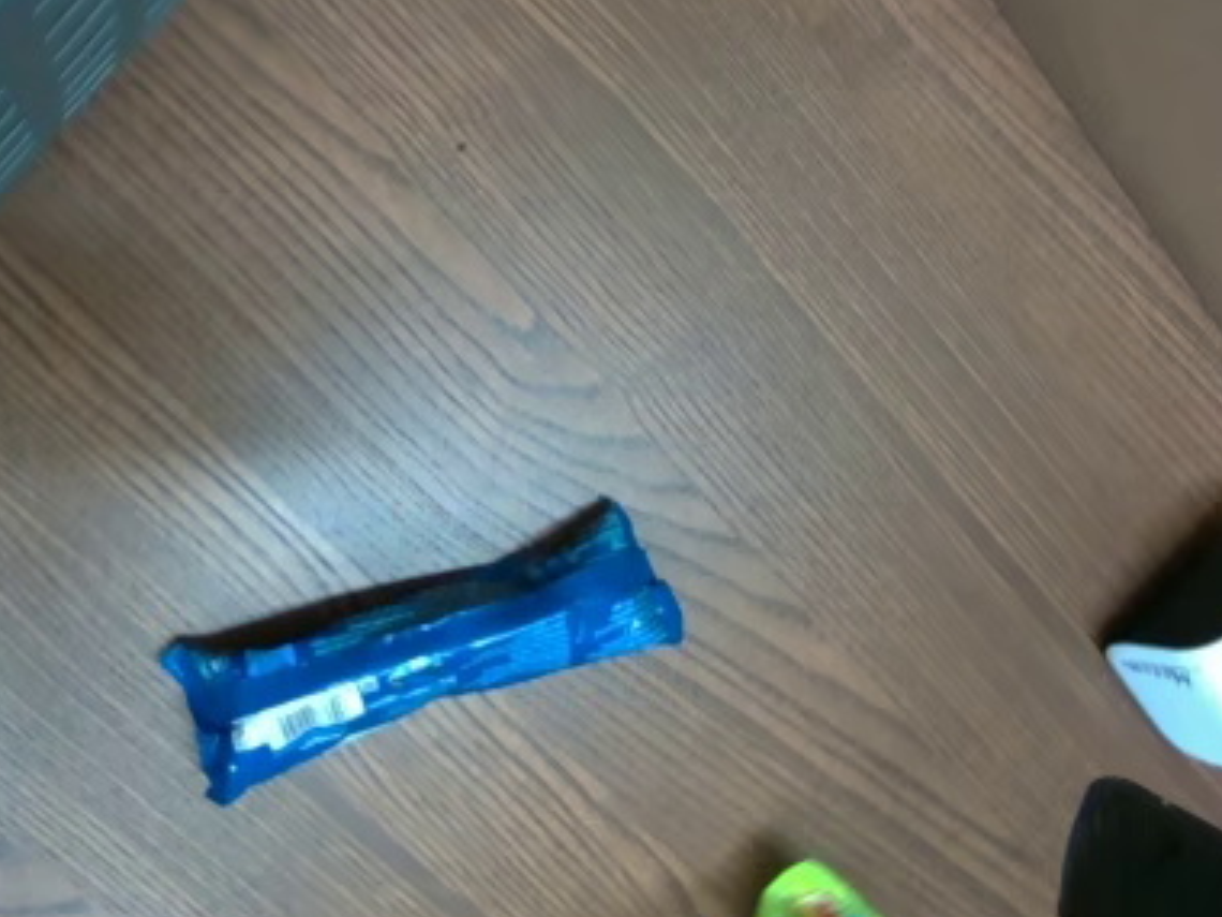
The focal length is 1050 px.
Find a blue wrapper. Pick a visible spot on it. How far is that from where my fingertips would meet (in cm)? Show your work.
Where the fingertips would meet: at (490, 835), depth ≈ 9.5 cm
Blue wrapper: at (564, 606), depth ≈ 40.1 cm
Forward = object depth - fingertip depth = 40.1 - 9.5 = 30.6 cm
Right of the fingertips ≈ 2.5 cm
Down from the fingertips ≈ 2.0 cm
Straight-line distance = √(forward² + right² + down²) = √(30.6² + 2.5² + 2.0²) = 30.8 cm
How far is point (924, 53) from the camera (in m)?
0.460
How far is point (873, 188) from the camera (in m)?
0.459
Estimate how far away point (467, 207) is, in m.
0.410
